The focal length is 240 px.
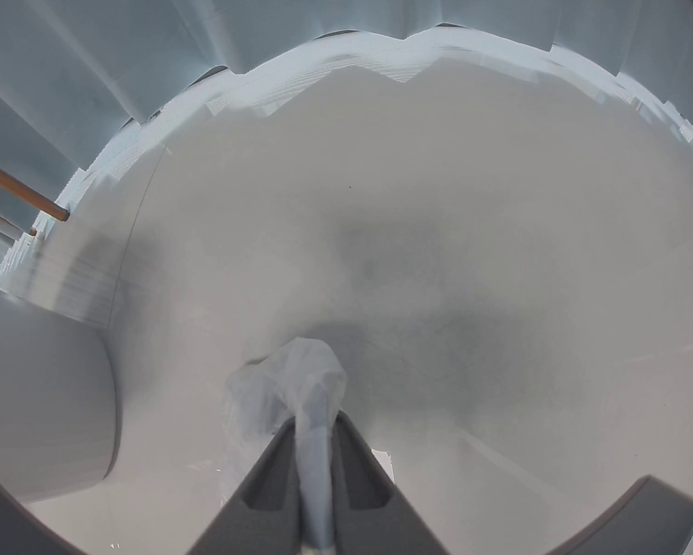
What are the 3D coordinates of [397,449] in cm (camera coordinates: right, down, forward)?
(3.0, 9.1, 10.8)

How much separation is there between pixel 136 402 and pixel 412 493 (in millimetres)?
219

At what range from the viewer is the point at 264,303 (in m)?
0.15

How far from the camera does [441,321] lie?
0.432 ft

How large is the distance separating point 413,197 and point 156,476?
0.967ft

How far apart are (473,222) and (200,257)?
0.697 feet

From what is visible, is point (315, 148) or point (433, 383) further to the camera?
point (315, 148)

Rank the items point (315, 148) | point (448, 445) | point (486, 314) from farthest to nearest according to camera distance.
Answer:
point (315, 148) > point (486, 314) > point (448, 445)

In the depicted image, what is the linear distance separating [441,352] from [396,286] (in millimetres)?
46

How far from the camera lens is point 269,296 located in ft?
0.51

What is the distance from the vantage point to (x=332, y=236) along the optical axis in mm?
166

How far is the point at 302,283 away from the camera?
0.15 metres

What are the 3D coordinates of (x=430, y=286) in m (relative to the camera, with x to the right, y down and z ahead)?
(0.051, 0.005, 0.141)

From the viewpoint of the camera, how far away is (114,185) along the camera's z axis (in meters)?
0.27

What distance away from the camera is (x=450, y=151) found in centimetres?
17.9

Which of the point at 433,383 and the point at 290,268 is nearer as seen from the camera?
the point at 433,383

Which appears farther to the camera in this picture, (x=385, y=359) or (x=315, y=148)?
(x=315, y=148)

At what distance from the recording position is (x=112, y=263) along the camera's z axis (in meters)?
0.20

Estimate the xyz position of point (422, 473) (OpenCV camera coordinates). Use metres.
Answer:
(0.043, 0.102, 0.100)

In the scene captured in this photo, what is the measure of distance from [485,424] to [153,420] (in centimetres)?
23.1

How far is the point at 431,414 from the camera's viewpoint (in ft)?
0.37

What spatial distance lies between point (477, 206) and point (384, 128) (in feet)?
0.37

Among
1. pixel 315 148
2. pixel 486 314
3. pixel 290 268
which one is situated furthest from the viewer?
pixel 315 148
